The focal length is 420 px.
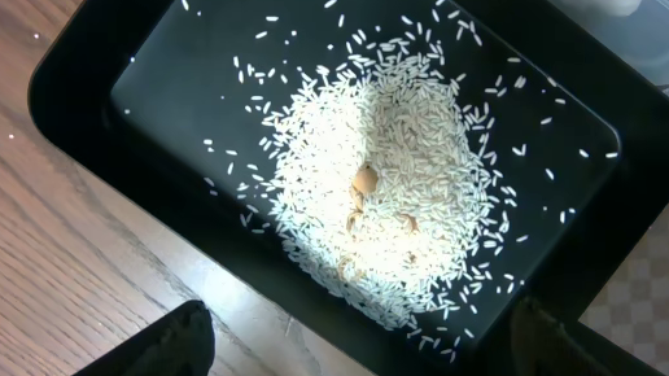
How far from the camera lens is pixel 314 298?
0.228 m

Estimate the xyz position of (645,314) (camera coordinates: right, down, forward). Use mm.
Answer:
(179, 73, 233)

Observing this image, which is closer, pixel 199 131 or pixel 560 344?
pixel 560 344

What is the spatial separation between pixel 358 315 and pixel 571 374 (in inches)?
6.73

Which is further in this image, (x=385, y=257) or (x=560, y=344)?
(x=385, y=257)

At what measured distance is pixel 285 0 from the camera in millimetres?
223

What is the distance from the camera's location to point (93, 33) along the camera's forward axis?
0.204m

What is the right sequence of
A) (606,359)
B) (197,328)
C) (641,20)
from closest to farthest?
1. (606,359)
2. (197,328)
3. (641,20)

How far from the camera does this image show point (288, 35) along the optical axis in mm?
225

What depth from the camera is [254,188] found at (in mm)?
233

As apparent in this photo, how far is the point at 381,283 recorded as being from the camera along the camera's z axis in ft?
0.768

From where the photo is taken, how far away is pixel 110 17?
206 millimetres

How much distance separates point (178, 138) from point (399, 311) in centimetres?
15.5

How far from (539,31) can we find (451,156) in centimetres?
7.6

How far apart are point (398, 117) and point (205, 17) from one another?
0.117 meters

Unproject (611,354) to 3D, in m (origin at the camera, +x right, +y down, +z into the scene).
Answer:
(0.044, 0.026, 0.065)

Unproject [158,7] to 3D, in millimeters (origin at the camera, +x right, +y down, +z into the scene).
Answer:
(-92, -95, 223)

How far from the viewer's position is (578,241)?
0.222 meters

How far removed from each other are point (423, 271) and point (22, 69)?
0.806 feet

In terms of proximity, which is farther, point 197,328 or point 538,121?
point 538,121

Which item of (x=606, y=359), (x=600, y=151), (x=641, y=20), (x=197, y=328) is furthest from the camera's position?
(x=600, y=151)

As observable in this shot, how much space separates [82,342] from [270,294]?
0.129 meters

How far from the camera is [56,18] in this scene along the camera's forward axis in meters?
0.232
